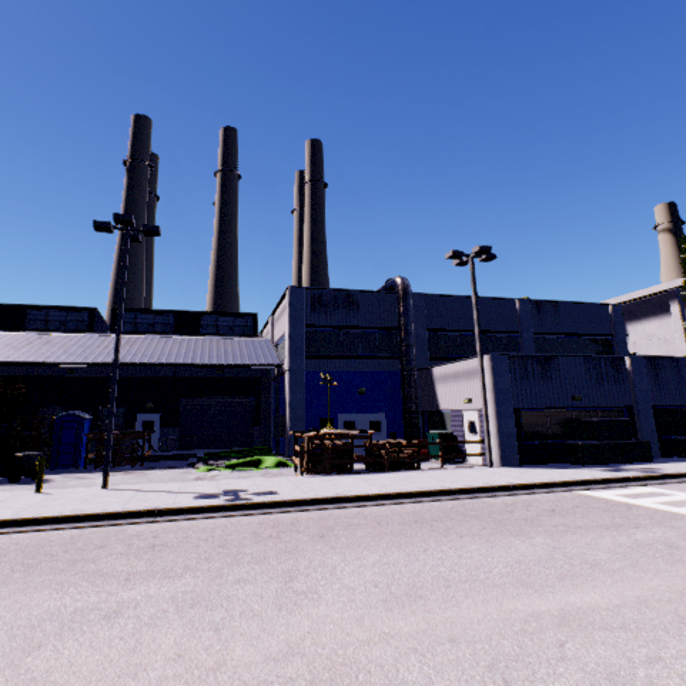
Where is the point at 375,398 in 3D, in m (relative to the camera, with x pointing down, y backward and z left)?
(3.32, -28.00, -1.97)

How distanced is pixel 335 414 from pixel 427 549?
705 inches

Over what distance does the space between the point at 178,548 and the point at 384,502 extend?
6.25 metres

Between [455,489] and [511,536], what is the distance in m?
4.84

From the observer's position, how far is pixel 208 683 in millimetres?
4876

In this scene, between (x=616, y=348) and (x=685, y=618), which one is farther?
(x=616, y=348)

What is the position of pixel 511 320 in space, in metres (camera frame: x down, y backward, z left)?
(-1.62, -31.59, -11.58)

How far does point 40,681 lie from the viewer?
497 centimetres

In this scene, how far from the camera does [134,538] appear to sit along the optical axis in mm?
10635

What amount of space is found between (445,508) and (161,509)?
25.6ft

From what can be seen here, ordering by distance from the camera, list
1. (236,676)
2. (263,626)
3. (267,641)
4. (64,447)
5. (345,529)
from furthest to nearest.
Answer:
(64,447) → (345,529) → (263,626) → (267,641) → (236,676)

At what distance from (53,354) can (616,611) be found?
92.3 ft

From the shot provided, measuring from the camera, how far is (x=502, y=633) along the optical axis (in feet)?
19.2

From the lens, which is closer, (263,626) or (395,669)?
(395,669)

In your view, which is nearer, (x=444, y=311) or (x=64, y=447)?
(x=64, y=447)

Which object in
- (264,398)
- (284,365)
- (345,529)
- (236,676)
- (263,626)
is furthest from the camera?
(264,398)

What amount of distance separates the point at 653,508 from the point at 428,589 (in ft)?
29.6

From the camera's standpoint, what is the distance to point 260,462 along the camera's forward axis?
23.0 m

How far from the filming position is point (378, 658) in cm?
533

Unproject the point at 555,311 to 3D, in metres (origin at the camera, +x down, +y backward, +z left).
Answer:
(-2.29, -32.74, -15.16)

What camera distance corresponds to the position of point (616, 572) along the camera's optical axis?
791cm

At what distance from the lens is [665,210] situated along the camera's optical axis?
190 feet

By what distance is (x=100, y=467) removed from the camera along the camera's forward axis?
25.4 meters
